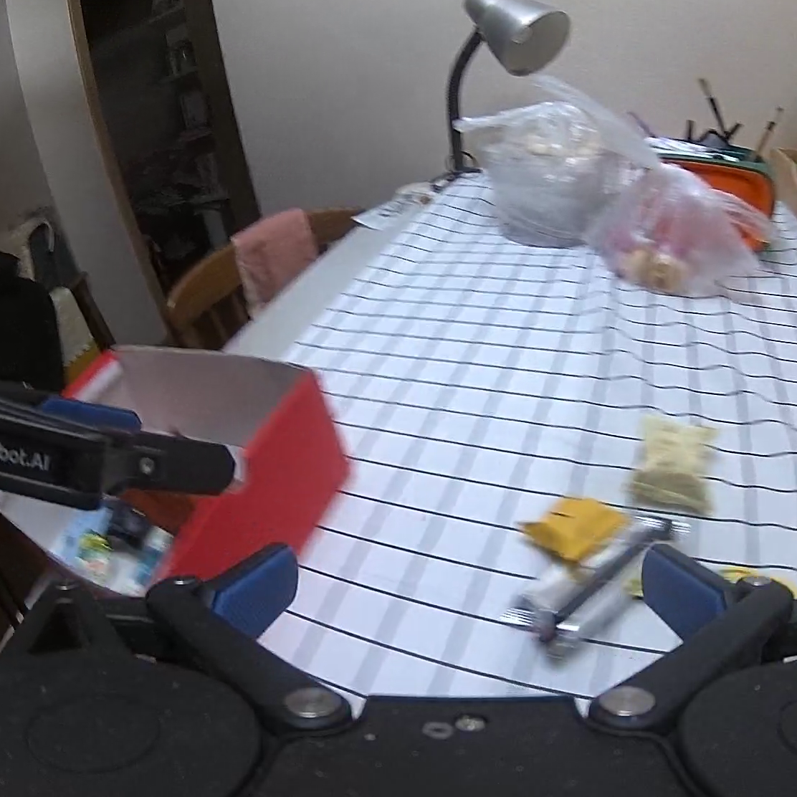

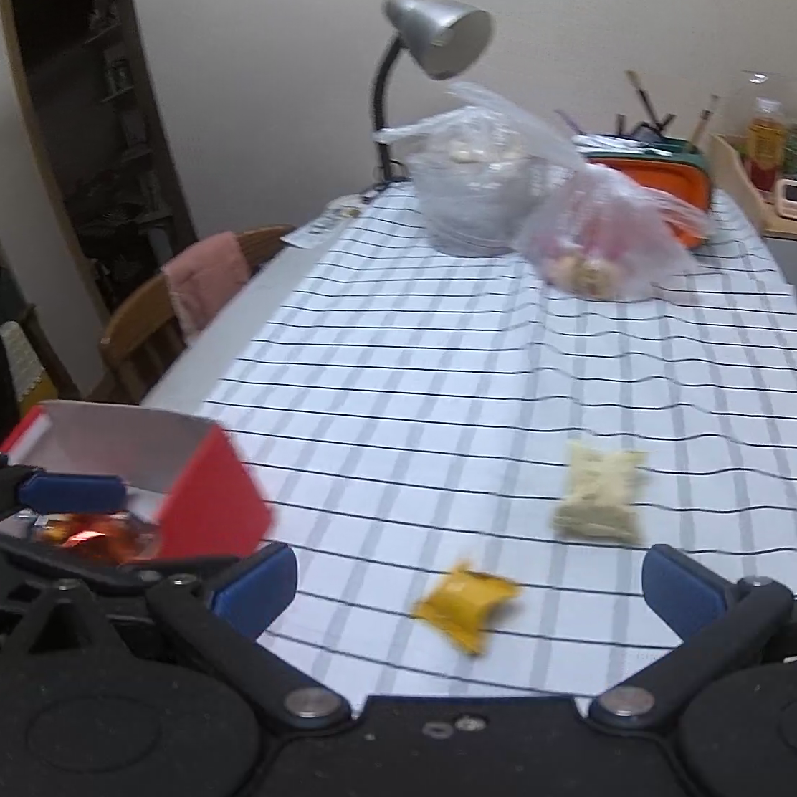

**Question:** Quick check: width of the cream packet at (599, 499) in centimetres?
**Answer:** 5.1

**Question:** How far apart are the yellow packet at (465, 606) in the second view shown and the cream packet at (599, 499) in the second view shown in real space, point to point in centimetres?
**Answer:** 11.5

